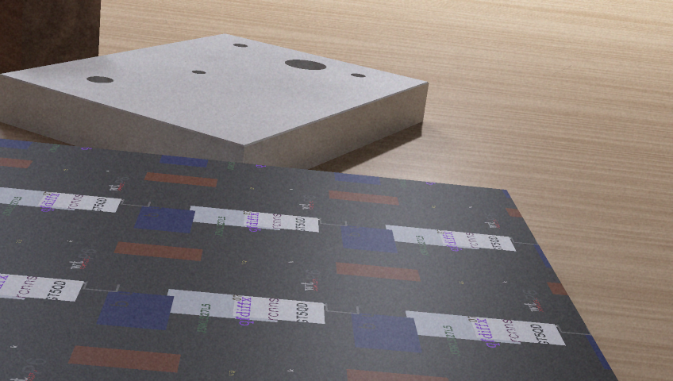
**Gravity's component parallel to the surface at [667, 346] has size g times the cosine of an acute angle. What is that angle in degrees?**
90°

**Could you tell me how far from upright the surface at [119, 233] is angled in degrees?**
90°

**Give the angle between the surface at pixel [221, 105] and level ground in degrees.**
0°

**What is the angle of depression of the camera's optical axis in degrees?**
19°

